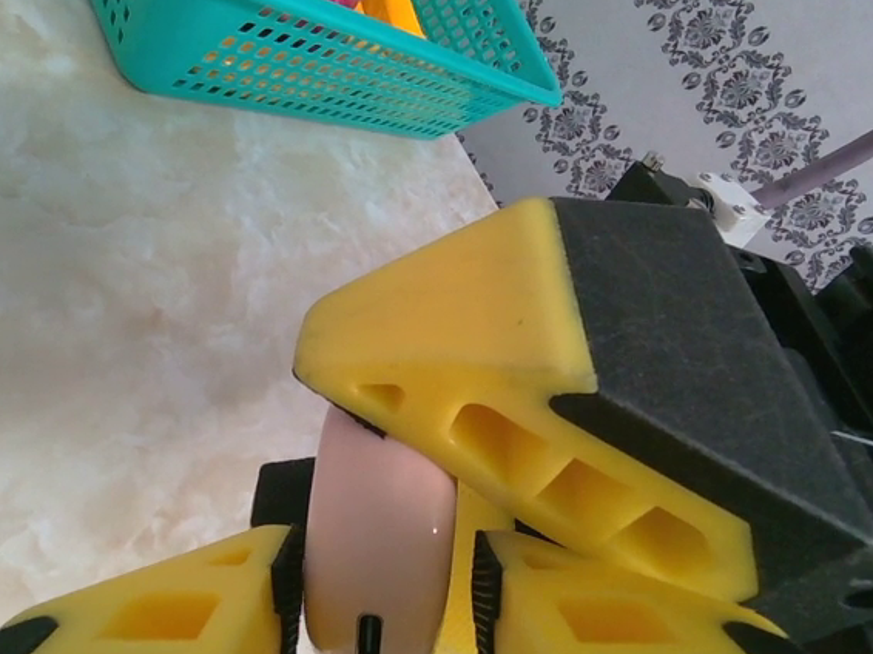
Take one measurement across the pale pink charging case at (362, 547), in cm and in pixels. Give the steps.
True size ≈ 1.9 cm
Endpoints: (307, 541), (451, 557)
Apparent size = √((451 − 307)² + (557 − 541)²) = 145 px
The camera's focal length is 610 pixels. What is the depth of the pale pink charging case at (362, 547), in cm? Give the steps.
Distance = focal length × true size / apparent size = 610 × 1.9 / 145 = 8.0 cm
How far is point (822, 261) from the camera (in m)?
0.511
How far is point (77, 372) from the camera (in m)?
0.227
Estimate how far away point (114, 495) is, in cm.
21.8
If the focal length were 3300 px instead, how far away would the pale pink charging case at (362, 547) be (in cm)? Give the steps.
Distance = focal length × true size / apparent size = 3300 × 1.9 / 145 = 43.2 cm
